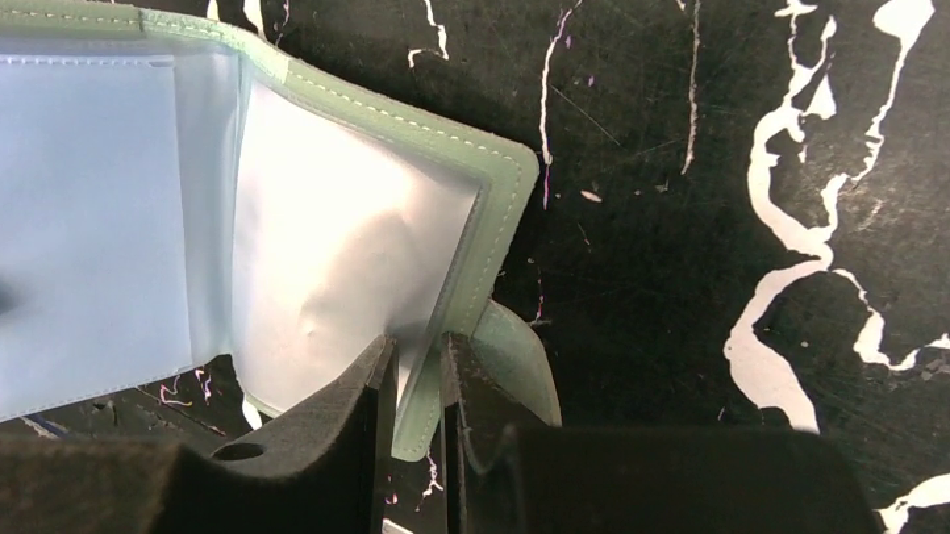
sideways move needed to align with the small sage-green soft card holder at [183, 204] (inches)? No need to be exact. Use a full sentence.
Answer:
The side-to-side move that centers the gripper on the small sage-green soft card holder at [183, 204] is 2 inches to the left.
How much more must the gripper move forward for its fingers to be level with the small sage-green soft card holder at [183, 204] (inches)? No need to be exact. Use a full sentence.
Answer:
Ignoring sideways offset, the small sage-green soft card holder at [183, 204] is ahead of the fingertips along the tool axis by 1 inch.
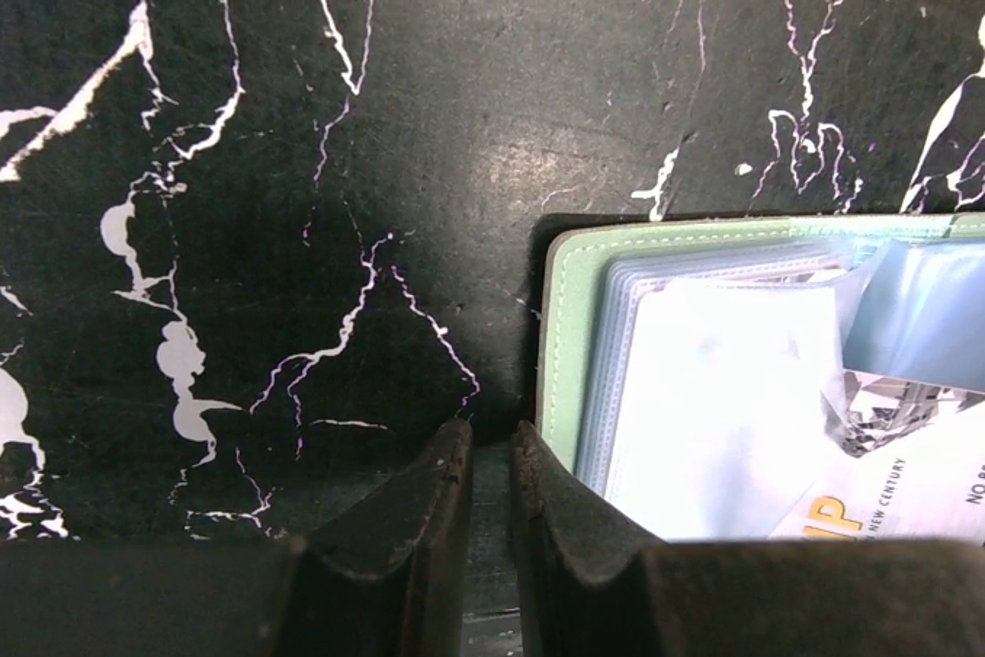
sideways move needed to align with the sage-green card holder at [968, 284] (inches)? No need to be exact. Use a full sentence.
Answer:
The side-to-side move that centers the gripper on the sage-green card holder at [968, 284] is 5 inches to the right.
